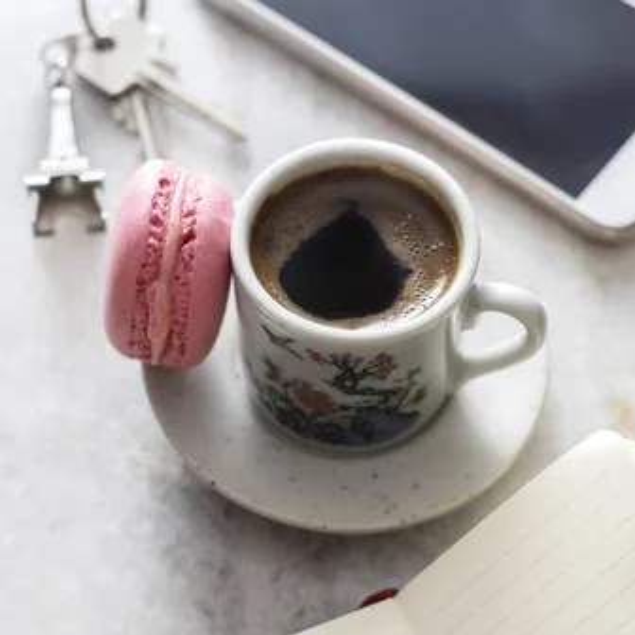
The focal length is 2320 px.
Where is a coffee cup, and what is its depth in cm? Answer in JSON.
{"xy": [363, 295], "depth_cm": 51.3}
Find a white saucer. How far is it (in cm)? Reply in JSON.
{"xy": [344, 479], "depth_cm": 53.0}
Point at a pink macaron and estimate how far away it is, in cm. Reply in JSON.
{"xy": [169, 265], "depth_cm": 49.9}
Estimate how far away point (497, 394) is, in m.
0.541
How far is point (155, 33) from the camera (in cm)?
57.1
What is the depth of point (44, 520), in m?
0.537
